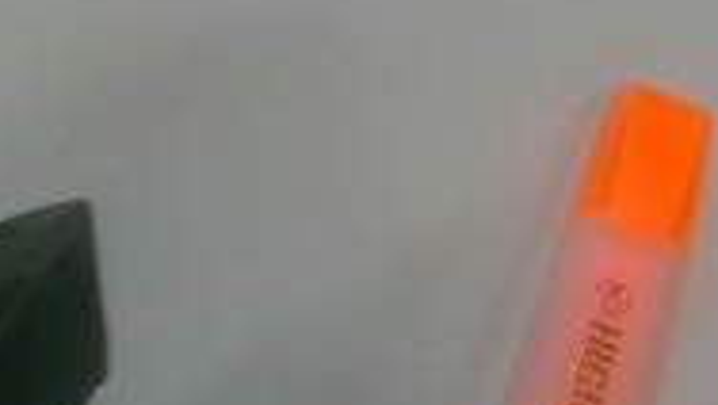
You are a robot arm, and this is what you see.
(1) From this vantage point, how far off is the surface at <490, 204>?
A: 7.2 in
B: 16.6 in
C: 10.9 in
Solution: A
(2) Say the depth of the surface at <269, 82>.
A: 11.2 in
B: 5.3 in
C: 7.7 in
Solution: C
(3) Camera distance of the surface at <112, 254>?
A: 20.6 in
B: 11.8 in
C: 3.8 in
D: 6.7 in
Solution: D
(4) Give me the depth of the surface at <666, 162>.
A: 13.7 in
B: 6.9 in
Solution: B
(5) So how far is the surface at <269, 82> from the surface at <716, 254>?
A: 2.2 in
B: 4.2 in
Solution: B
